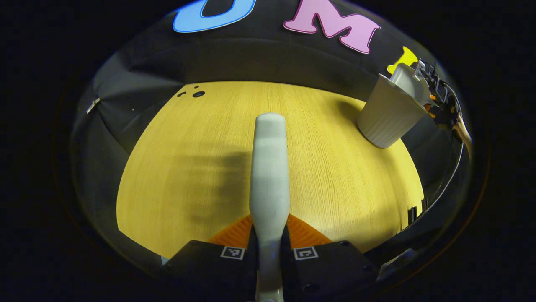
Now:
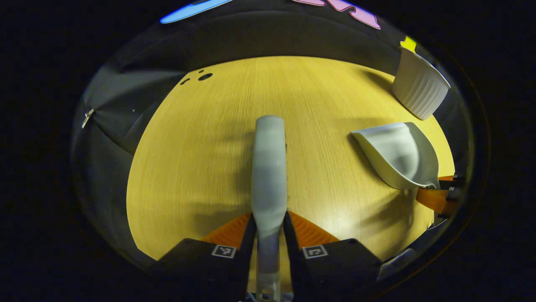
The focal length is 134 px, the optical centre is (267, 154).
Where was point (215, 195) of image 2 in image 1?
[193, 185]
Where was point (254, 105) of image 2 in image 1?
[230, 126]
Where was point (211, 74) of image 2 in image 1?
[204, 92]
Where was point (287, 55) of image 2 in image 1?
[271, 81]
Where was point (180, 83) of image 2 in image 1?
[177, 94]
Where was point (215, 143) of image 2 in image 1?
[199, 151]
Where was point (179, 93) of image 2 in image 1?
[176, 104]
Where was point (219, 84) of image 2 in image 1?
[210, 102]
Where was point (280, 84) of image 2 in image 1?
[254, 111]
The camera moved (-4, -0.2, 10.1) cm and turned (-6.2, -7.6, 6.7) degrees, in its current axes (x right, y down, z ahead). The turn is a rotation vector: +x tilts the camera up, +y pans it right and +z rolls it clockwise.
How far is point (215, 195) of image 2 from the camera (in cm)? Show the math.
Match in image 1: (193, 185)
Lens distortion: too large to triangulate
Depth by eye ~ 17.1 cm
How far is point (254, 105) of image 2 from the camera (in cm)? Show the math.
Match in image 1: (230, 126)
Lens distortion: too large to triangulate
Depth by eye ~ 25.0 cm
